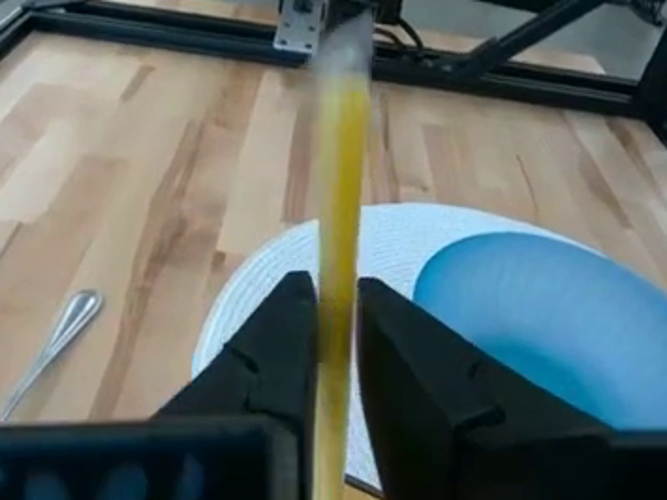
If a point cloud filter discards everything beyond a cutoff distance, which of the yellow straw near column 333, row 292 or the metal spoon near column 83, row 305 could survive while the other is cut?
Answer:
the yellow straw
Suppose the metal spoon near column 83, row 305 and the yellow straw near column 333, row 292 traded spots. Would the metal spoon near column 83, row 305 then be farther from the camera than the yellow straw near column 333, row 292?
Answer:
no
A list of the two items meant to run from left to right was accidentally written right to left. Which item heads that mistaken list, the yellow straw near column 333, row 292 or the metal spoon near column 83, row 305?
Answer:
the yellow straw
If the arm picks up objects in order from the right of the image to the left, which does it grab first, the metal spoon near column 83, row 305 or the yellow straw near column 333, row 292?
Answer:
the yellow straw
